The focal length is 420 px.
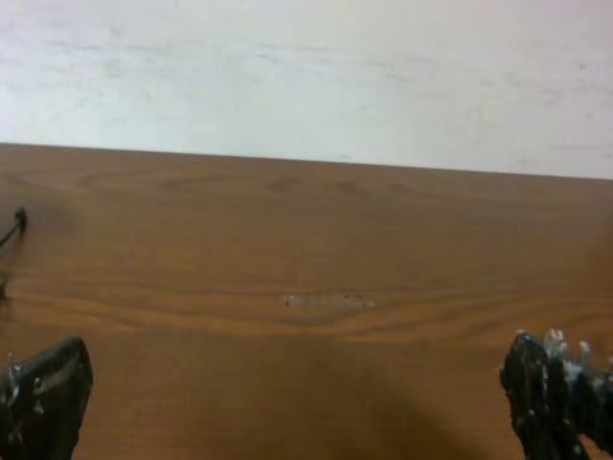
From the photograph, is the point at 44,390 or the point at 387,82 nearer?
the point at 44,390

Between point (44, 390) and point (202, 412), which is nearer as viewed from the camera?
point (44, 390)

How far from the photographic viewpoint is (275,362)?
0.306 meters

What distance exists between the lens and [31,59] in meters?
0.514

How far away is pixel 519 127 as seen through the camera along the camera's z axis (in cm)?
57.8

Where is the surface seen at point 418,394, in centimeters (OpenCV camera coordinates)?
(7.8, 11.5, 29.3)

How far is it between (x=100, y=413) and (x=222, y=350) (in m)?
0.090

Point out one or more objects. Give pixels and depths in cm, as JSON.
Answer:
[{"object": "pale wall", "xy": [267, 64], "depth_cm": 52.2}]

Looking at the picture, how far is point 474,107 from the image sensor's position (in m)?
0.560

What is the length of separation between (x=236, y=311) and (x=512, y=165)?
1.543 ft

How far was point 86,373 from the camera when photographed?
3.59 inches

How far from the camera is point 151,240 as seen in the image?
423mm

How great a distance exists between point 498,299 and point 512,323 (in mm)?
31

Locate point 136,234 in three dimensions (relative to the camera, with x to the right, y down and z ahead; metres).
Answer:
(-0.180, 0.005, 0.430)

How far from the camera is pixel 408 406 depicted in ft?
0.928

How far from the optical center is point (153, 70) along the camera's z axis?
1.718ft

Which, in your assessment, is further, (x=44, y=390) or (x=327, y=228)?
(x=327, y=228)

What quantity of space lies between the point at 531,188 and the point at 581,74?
0.520 feet
